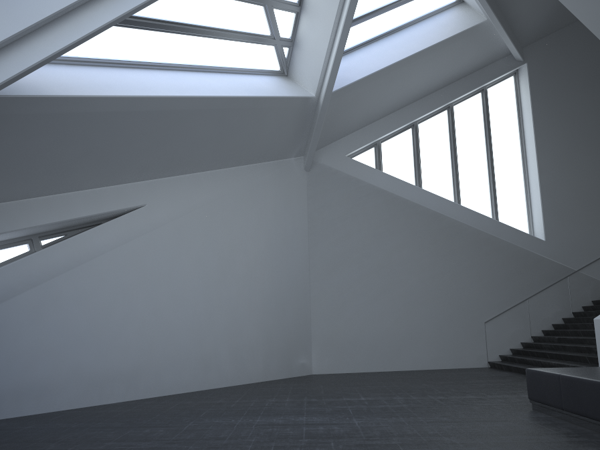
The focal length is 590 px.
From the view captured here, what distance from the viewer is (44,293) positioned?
9.33 metres

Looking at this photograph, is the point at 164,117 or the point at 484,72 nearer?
the point at 164,117

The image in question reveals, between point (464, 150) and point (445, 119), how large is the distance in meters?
1.15

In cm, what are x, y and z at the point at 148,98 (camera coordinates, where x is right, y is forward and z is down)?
(-265, 1031, -222)

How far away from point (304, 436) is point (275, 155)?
966 cm

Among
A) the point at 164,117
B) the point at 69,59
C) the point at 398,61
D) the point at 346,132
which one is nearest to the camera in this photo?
the point at 69,59

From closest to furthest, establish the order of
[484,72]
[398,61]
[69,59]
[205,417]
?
[205,417], [69,59], [398,61], [484,72]

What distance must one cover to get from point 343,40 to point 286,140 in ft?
9.79

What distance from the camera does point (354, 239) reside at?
1678 centimetres

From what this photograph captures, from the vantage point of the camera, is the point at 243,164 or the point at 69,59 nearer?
the point at 69,59

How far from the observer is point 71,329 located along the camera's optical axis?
9.68 meters

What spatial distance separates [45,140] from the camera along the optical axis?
9.11 m

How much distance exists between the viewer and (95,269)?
10227 millimetres

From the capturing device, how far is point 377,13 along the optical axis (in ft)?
51.6

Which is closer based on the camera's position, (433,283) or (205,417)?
(205,417)

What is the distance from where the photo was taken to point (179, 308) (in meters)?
11.9

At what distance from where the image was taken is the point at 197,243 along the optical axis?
1253cm

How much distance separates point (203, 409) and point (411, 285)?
919cm

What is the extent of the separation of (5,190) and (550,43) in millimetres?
17681

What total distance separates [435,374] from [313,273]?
410 cm

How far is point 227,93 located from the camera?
12.2m

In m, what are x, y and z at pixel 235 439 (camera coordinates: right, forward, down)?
(-0.71, 6.60, 2.39)

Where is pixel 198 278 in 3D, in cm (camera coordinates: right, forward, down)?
(-214, 1243, 112)
